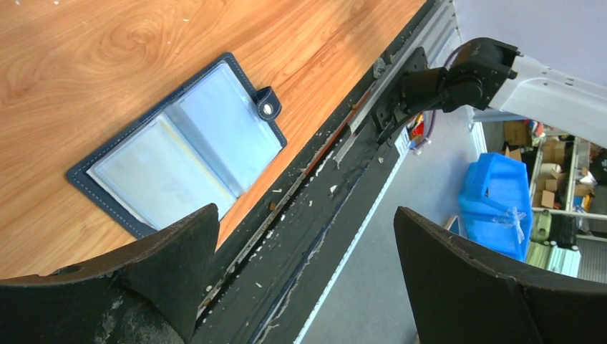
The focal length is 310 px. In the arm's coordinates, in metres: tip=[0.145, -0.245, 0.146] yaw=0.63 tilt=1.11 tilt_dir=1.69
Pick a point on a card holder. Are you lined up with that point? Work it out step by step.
Card holder: pixel (188, 157)
Spot straight below the gripper: (189, 196)
Gap right in the picture ≈ -0.002 m
Gap up in the picture ≈ 0.030 m
Picture right, in the arm's axes = (cos(yaw), sin(yaw)) = (cos(0.63), sin(0.63)) = (0.808, 0.589)
Picture up, in the arm's axes = (-sin(yaw), cos(yaw)) = (-0.589, 0.808)
Move = gap right × picture right + gap up × picture up = -0.002 × (0.808, 0.589) + 0.030 × (-0.589, 0.808) = (-0.019, 0.023) m
Target = tip + move = (0.145, -0.245) + (-0.019, 0.023) = (0.126, -0.222) m
Distance to move = √((-0.019)² + 0.023²) = 0.030 m
Lined up (within 0.02 m)? 0.030 ≥ 0.02, so no
